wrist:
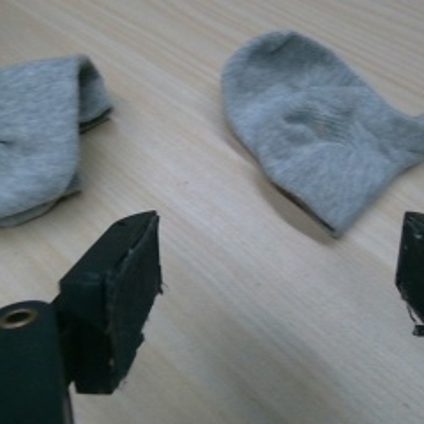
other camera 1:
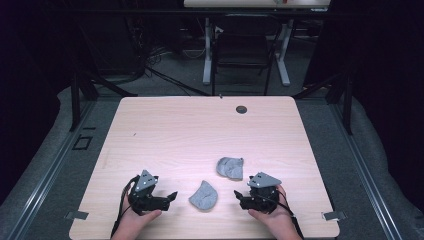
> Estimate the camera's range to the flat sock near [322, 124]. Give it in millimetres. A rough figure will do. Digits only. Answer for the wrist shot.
173
